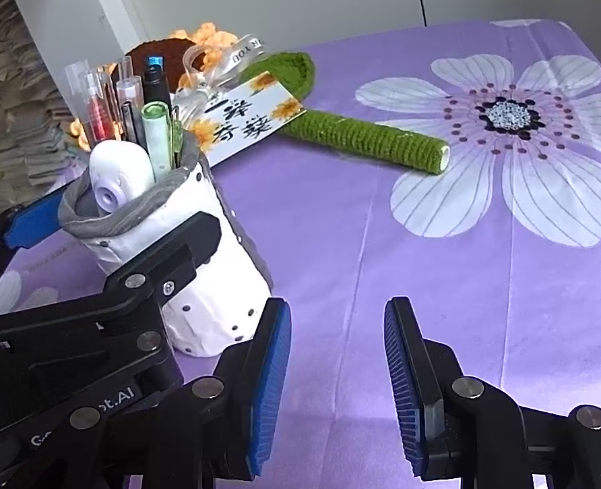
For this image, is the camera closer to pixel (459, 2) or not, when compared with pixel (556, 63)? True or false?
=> False.
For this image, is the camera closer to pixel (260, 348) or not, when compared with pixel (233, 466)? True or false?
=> False.
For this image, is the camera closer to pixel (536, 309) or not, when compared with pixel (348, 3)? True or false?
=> True.
